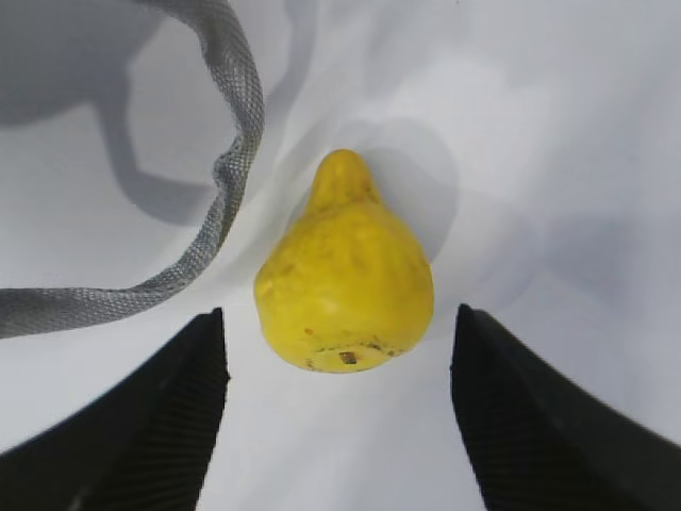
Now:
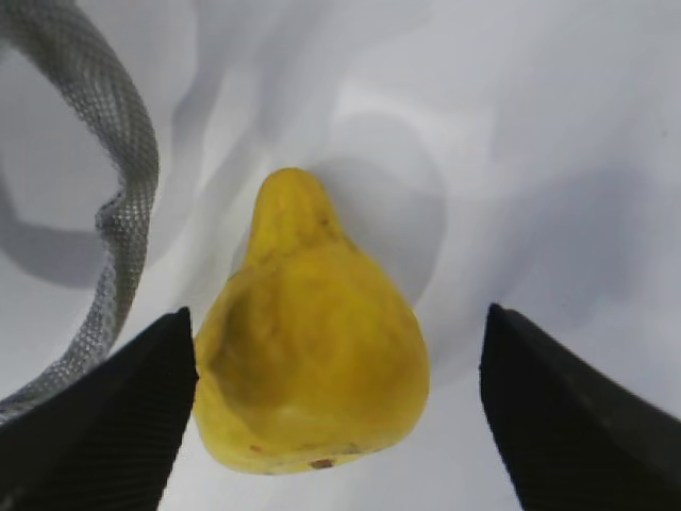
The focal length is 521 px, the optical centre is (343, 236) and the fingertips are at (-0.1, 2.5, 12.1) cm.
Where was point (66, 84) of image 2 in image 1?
[215, 66]
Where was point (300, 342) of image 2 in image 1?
[348, 259]
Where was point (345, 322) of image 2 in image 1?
[380, 250]
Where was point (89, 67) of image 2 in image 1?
[234, 56]
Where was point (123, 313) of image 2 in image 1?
[223, 236]
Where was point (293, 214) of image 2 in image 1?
[345, 180]
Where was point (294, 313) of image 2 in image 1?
[345, 240]
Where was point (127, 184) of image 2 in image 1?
[243, 141]
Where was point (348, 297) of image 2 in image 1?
[383, 235]
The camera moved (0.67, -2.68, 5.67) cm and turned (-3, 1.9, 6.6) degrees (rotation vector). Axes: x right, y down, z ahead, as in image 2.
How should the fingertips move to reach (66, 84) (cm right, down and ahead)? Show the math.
Match in image 1: (215, 66)
Lens distortion: small
Corrected for the turn = (215, 66) rotated by (3, -1.9, -6.6) degrees = (173, 51)
Shift in x = 173 - 66 = 107 px
Pixels from centre = 173 - 343 = -170 px
Depth = (focal length × move right - pixels from centre × move ahead) / shift = (521 × 0.67 - (-170) × 5.67) / 107 = (349.07 - (-963.9)) / 107 = 1312.97 / 107 = 12.3 cm
Right of the camera = (x - centre x) × depth / focal length = (66 - 343) × 12.3 / 521 = -6.5 cm
Down from the camera = (y - centre y) × depth / focal length = (84 - 236) × 12.3 / 521 = -3.6 cm
Offset = (right, down, depth) - fingertips = (-6.5, -3.6, 12.3) - (-0.1, 2.5, 12.1) = (-6.4, -6.1, 0.2) cm
Would the fingertips close on that exact spot? no
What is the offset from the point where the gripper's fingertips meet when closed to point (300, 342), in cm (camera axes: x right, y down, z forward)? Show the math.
Match in image 1: (348, 259)
Lens distortion: small
Corrected for the turn = (348, 259) rotated by (3, -1.9, -6.6) degrees = (332, 232)
Shift in y = 232 - 342 = -110 px
Pixels from centre = 232 - 236 = -4 px
Depth = (focal length × move down - pixels from centre × move ahead) / shift = (521 × (-2.68) - (-4) × 5.67) / (-110) = (-1396.28 - (-22.68)) / (-110) = -1373.6 / (-110) = 12.5 cm
Right of the camera = (x - centre x) × depth / focal length = (300 - 343) × 12.5 / 521 = -1.0 cm
Down from the camera = (y - centre y) × depth / focal length = (342 - 236) × 12.5 / 521 = 2.5 cm
Offset = (right, down, depth) - fingertips = (-1.0, 2.5, 12.5) - (-0.1, 2.5, 12.1) = (-0.9, 0.0, 0.4) cm
Would the fingertips close on that exact spot? yes
